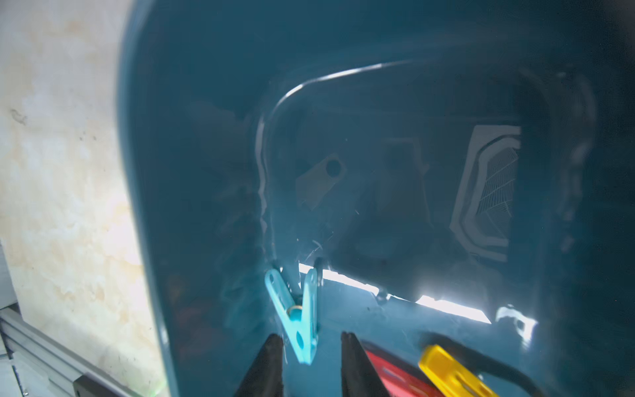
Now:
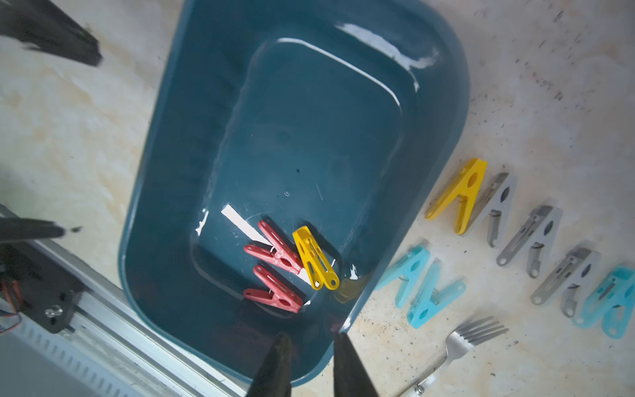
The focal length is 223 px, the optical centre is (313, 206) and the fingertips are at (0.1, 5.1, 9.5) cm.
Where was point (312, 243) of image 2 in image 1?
[467, 382]
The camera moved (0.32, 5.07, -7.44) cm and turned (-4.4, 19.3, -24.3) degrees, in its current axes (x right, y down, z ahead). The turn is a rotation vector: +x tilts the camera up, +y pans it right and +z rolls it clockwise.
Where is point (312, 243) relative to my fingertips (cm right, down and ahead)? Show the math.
In image 1: (467, 382)
Lens distortion: small
Corrected for the turn = (467, 382) rotated by (4.4, -19.3, 24.3) degrees = (305, 366)
Parallax in y = 366 − 243 = 123 px
Pixels from centre = 366 − 206 = 160 px
Depth = (focal length × move down − pixels from centre × move ahead) / parallax = (223 × 5.07 − 160 × (-7.44)) / 123 = (1130.61 − (-1190.4)) / 123 = 2321.01 / 123 = 18.9 cm
Right of the camera ≈ 0.0 cm
Down from the camera ≈ 3.0 cm
From the fingertips = (right, down, depth) − fingertips = (0.0, 3.0, 18.9) − (0.1, 5.1, 9.5) = (-0.1, -2.1, 9.4) cm
Would closing now pinch that exact spot? no
